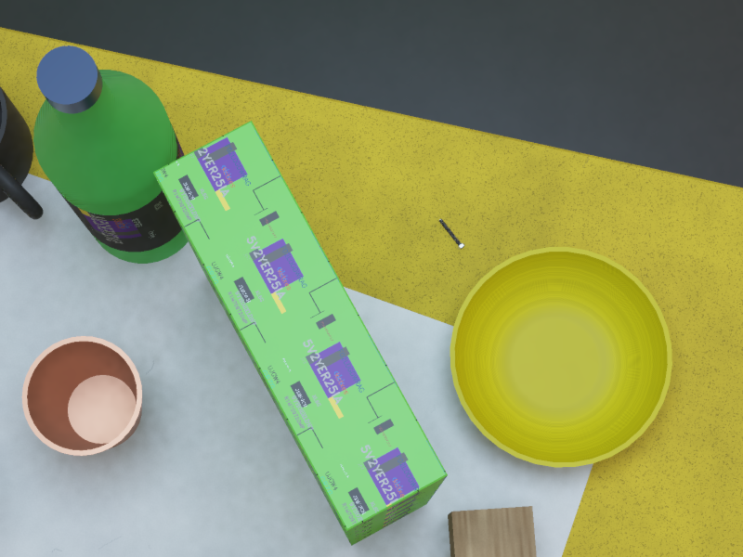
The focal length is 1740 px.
### Between the bottle seen at [108, 154] and the bowl seen at [561, 356], which is at greater depth?
the bowl

### Can you tell how far the box seen at [302, 332] is from the camera, in cm?
84.3 centimetres

### I need to know: is the cup seen at [83, 396] over 200 centimetres from the camera? Answer yes or no.
no

### In this picture, how far from the camera is point [149, 73], in cm?
116.8 centimetres

